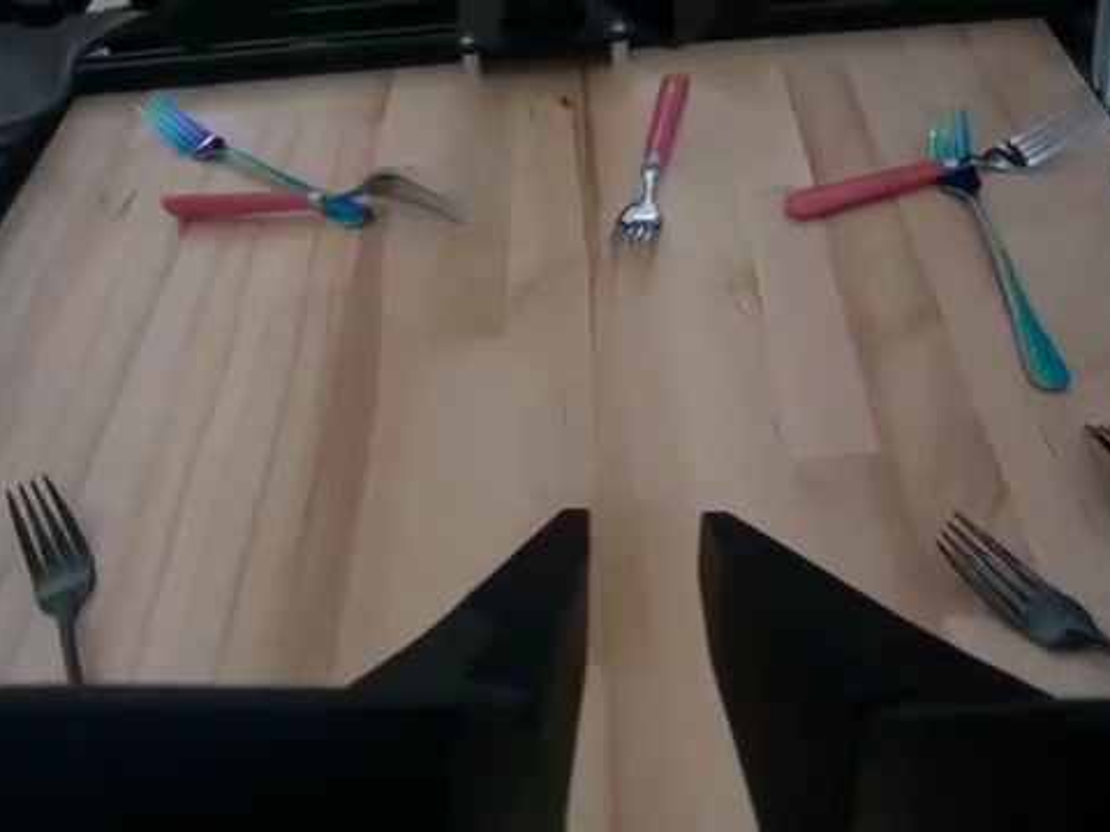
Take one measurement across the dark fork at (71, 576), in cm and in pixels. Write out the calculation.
True size ≈ 2.6 cm
Edges: (36, 588), (93, 570)
Size in pixels = √((93 - 36)² + (588 - 570)²) = 60 px
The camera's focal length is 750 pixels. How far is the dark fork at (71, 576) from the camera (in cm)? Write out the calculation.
Depth = focal length × true size / size in pixels = 750 × 2.6 / 60 = 32.5 cm
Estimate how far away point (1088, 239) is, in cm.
41.4
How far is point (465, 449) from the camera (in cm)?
36.6
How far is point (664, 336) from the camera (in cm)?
39.6
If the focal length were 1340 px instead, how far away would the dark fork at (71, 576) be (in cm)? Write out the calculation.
Depth = focal length × true size / size in pixels = 1340 × 2.6 / 60 = 58.1 cm
